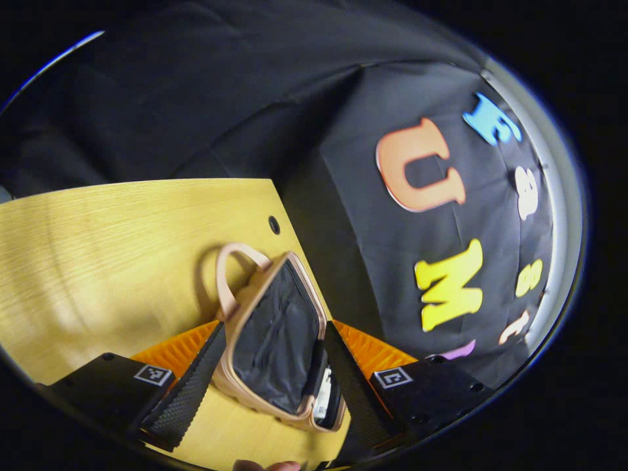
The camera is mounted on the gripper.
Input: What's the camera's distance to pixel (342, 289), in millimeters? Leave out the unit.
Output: 647
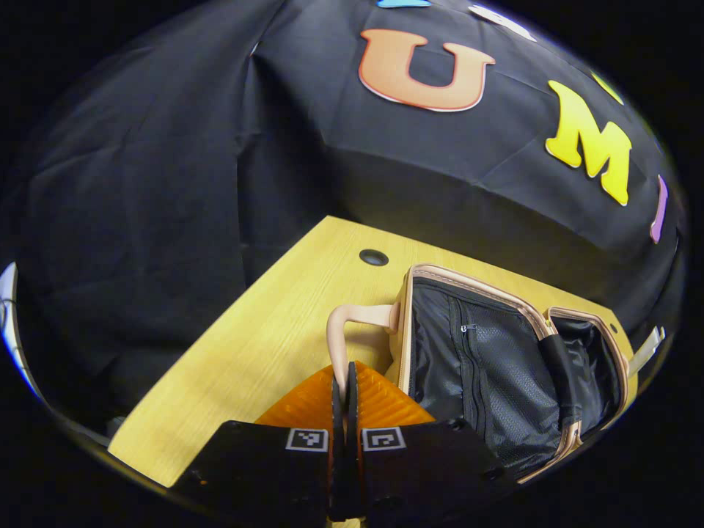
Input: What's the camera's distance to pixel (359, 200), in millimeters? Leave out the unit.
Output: 479
